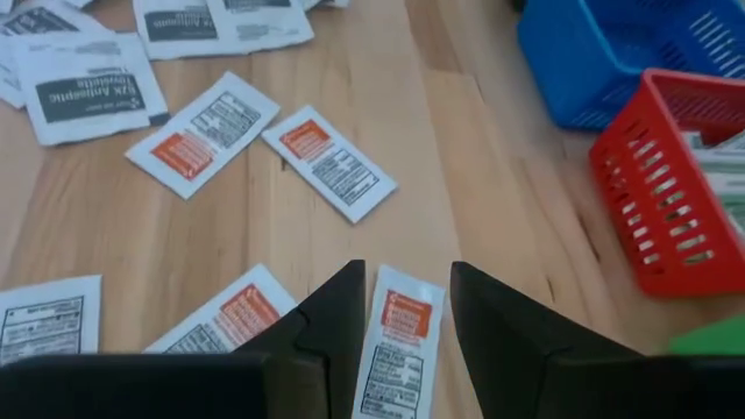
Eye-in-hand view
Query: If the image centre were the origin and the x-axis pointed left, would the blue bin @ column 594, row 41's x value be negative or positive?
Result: Negative.
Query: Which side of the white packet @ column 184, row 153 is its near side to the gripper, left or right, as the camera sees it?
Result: Right.
